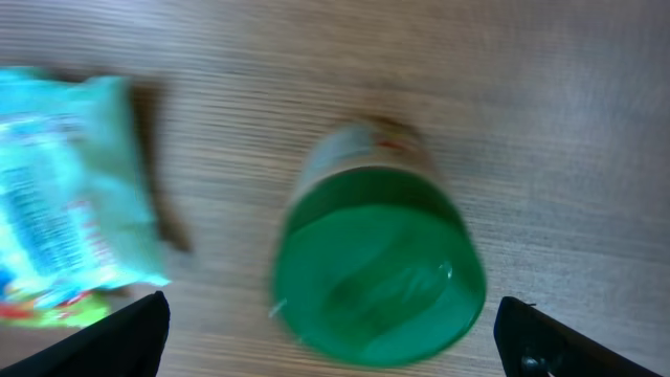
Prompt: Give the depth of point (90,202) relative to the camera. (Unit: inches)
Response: approximately 6.2 in

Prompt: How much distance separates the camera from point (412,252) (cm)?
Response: approximately 8.7 cm

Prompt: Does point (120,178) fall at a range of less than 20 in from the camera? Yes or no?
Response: yes

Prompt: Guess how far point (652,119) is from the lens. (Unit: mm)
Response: approximately 157 mm

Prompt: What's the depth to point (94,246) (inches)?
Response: approximately 6.6 in

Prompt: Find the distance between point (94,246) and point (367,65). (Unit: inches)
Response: approximately 6.3 in

